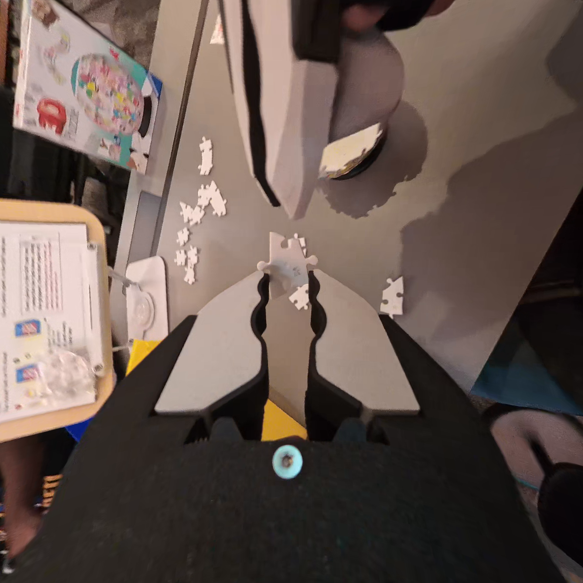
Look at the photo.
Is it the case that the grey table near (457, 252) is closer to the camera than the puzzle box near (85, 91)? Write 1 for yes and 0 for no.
1
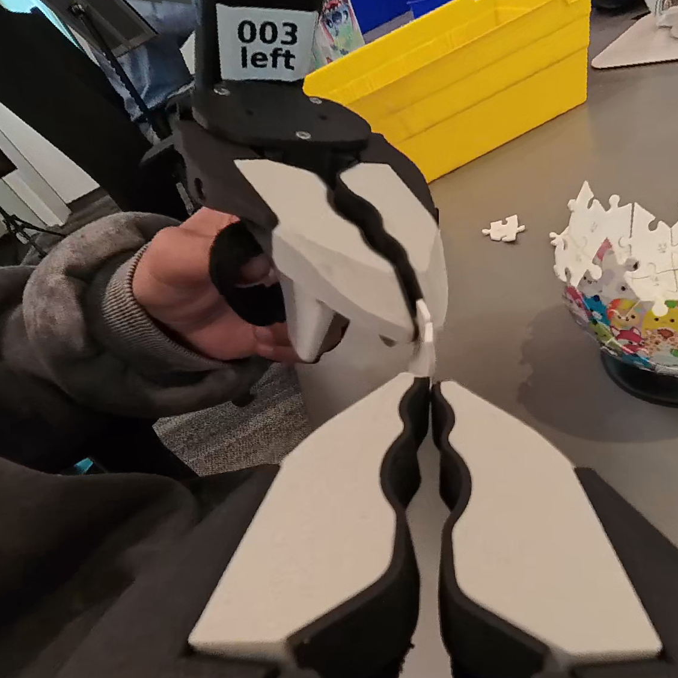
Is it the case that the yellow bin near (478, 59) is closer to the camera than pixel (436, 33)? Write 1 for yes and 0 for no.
1
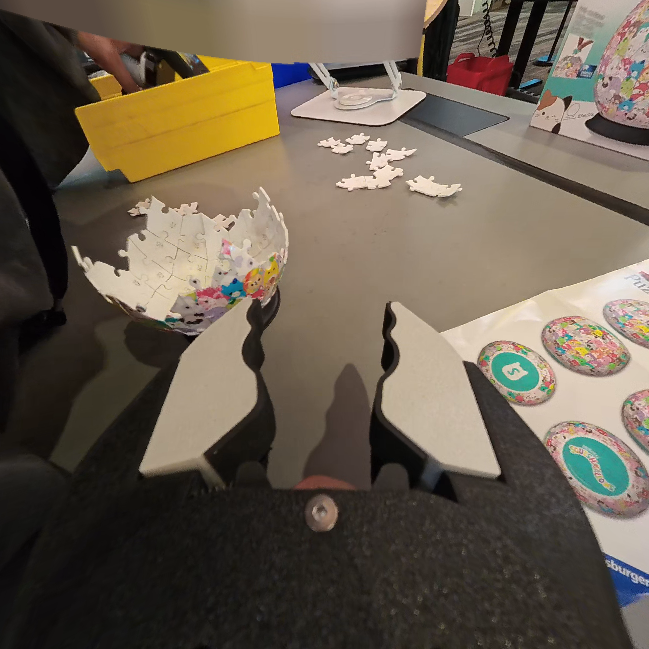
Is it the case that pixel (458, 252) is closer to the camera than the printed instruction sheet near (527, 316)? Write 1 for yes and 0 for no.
0
